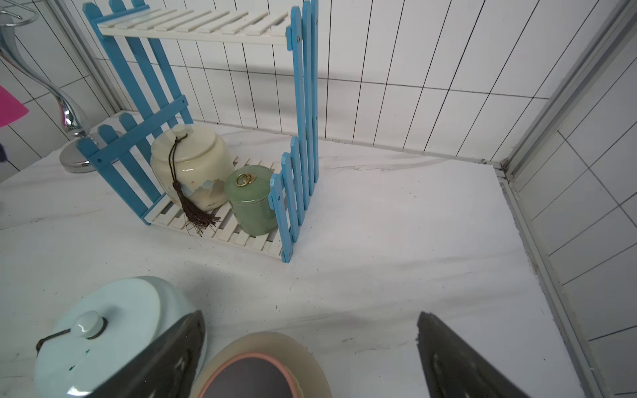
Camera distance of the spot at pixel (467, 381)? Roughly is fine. Somewhere near 66 millimeters.
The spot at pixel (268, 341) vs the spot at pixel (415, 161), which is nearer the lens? The spot at pixel (268, 341) is closer to the camera.
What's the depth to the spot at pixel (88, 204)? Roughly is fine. Estimated at 469 millimeters.
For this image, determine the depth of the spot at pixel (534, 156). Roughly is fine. The depth is 473 millimeters.
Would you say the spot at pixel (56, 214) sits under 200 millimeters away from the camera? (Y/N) N
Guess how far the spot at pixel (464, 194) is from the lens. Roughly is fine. 467 millimeters, roughly.
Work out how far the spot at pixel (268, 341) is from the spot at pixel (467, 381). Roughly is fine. About 164 millimeters, straight-line.
